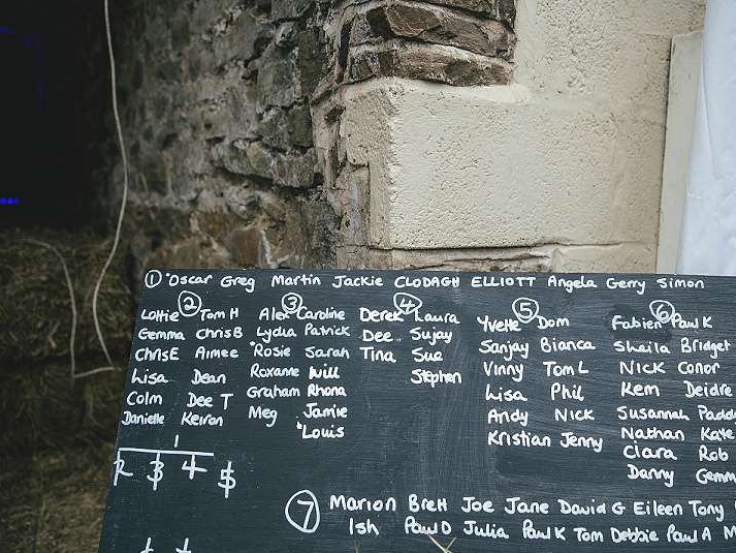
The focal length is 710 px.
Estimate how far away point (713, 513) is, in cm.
102.7
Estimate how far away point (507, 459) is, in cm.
103.9
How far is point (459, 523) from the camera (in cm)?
101.1
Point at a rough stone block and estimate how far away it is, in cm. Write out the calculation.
Location: (429, 66)
Edges: (353, 62), (510, 72)
Size in the image = √((510 - 353)² + (72 - 62)²) = 157 px
Real size ≈ 27.4 cm
Distance = focal length · real size / size in the image = 710 · 27.4 / 157 = 123.9 cm
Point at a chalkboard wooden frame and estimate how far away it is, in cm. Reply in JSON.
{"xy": [468, 430], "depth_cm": 105.0}
